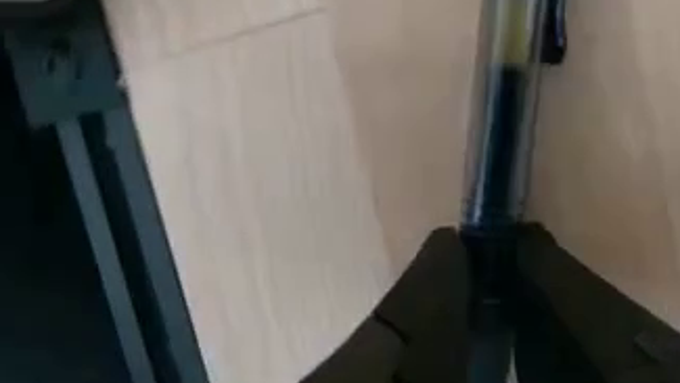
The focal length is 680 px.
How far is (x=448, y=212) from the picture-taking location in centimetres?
11.2

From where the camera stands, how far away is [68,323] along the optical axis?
0.461ft

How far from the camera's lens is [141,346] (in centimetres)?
13.7

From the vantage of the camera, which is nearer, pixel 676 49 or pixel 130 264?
pixel 676 49

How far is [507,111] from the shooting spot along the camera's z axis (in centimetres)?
9.3

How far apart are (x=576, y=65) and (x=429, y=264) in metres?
0.035

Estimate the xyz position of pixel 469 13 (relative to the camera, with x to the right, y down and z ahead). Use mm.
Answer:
(20, -27, 101)

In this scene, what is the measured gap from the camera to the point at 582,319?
73mm

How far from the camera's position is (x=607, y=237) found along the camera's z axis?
9.8 centimetres

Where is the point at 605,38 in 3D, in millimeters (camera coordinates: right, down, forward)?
(37, -21, 90)

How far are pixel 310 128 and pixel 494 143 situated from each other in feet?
0.110

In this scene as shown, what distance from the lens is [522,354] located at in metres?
0.090

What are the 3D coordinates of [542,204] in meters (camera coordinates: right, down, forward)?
(0.031, 0.002, 0.100)

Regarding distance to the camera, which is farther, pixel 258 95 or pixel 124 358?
pixel 124 358

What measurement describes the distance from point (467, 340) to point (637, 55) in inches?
1.90

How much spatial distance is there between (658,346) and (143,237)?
93mm

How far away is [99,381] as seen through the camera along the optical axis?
0.468 ft

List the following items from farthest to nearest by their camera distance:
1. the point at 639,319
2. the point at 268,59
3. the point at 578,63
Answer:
the point at 268,59 → the point at 578,63 → the point at 639,319

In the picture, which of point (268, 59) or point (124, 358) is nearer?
point (268, 59)

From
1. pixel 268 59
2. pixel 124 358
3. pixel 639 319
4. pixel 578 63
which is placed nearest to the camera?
pixel 639 319

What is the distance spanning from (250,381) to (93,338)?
3.3 cm

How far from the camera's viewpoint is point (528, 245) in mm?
97

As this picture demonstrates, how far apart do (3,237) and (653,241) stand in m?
0.118
